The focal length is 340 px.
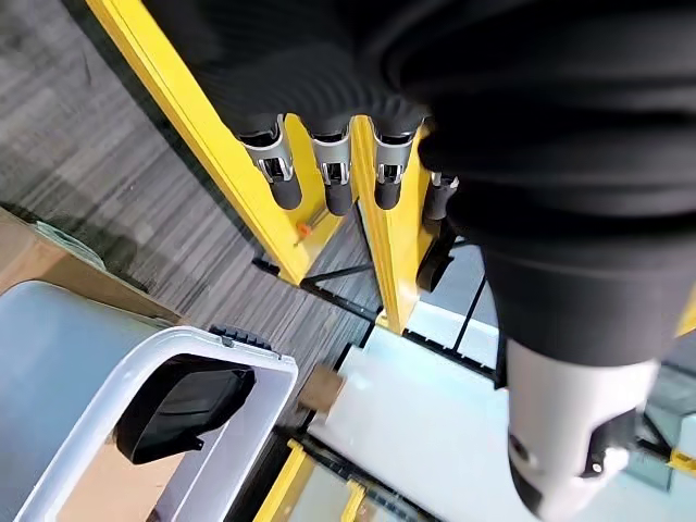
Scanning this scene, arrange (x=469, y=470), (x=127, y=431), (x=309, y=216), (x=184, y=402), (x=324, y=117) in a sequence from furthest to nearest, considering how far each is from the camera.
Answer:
1. (x=469, y=470)
2. (x=309, y=216)
3. (x=184, y=402)
4. (x=127, y=431)
5. (x=324, y=117)

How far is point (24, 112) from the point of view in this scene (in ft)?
1.648

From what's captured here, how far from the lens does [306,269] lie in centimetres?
107.2

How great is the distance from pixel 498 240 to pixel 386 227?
0.474 meters

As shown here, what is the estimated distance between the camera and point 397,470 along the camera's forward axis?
1935 mm

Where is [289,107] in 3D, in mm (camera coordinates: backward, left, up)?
(-84, 16, 43)

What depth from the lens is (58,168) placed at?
22.30 inches

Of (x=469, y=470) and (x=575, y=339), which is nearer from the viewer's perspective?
(x=575, y=339)

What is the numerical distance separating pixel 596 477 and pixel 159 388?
0.457m

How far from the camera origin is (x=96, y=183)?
24.65 inches

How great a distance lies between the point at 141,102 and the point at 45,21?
17.1cm

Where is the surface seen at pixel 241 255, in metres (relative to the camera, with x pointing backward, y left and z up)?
(-1.056, 0.346, 0.081)

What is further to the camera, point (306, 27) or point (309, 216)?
point (309, 216)

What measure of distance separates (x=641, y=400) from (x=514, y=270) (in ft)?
0.128

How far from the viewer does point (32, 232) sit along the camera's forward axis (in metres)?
0.486

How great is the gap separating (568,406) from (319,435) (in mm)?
2150

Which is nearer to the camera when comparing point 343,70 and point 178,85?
point 343,70

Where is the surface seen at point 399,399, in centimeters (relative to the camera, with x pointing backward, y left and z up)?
(-208.7, -28.2, -72.7)

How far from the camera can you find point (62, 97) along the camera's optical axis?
1.755 ft

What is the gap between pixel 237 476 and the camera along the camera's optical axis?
0.630 meters

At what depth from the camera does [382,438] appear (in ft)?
6.559

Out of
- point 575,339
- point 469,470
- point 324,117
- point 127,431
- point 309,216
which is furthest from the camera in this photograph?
point 469,470

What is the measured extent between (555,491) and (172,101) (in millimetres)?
641
